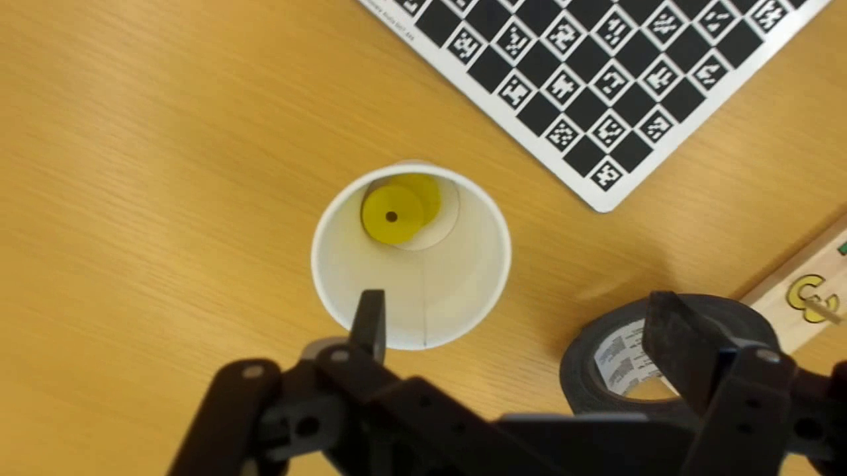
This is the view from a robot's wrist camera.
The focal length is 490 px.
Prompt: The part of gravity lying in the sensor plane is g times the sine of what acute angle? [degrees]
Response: 20

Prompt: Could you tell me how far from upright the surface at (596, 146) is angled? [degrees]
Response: 88

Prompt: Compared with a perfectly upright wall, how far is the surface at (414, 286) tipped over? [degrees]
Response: 3

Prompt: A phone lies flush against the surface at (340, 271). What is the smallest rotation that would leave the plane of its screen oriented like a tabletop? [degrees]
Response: 85

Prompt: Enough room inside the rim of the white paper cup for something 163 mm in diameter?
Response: no

